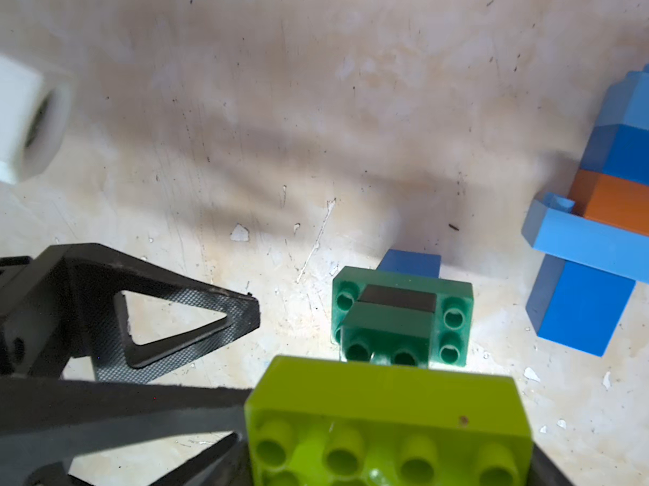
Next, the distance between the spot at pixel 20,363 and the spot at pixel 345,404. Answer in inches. About 4 in, straight-line.
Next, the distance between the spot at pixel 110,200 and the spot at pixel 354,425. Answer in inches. About 10 in, straight-line.
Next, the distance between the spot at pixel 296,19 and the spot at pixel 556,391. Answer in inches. About 10 in, straight-line.
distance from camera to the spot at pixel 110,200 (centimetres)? I'd estimate 28 cm.
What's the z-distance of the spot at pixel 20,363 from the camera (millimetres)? The camera is 130 mm from the spot at pixel 20,363.
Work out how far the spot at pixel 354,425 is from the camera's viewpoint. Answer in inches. Roughly 3 in.
